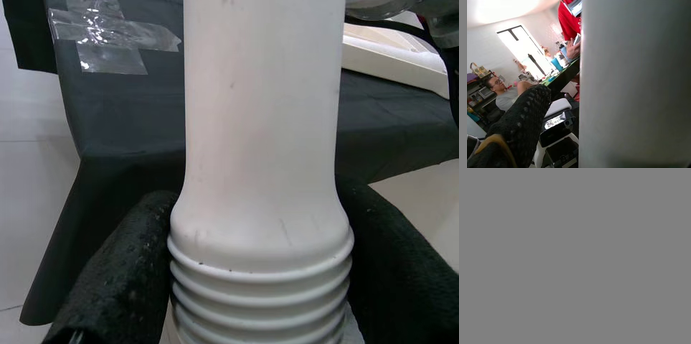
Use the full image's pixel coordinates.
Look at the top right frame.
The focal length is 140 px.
(1) From where this photo was taken, how far away is the leg at (635, 84)?
Solution: 71 mm.
(2) In this picture, how far from the camera is the spot at (518, 144)?
Solution: 79 mm.
(3) Check whether the distance from the camera to the spot at (593, 32) exceeds 160 mm. Answer yes or no.
Solution: No.
(4) What distance separates the spot at (645, 67) from the camera?
Solution: 69 mm.
